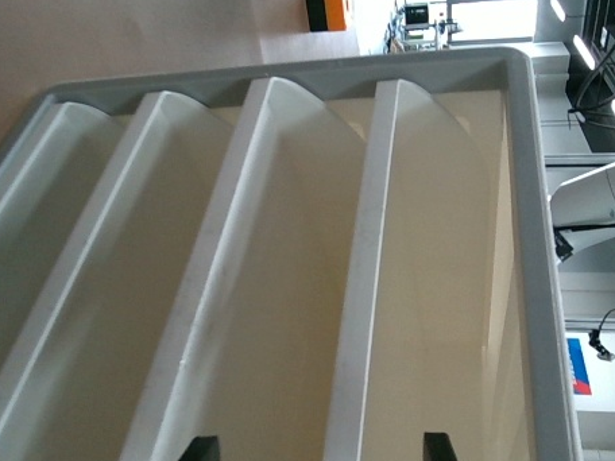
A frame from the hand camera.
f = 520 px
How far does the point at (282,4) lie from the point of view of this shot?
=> 791 mm
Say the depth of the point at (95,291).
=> 247 mm
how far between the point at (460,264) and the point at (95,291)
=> 169 mm
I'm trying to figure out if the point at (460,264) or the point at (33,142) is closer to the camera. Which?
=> the point at (460,264)
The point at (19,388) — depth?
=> 209 mm
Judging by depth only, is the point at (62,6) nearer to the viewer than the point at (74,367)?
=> no
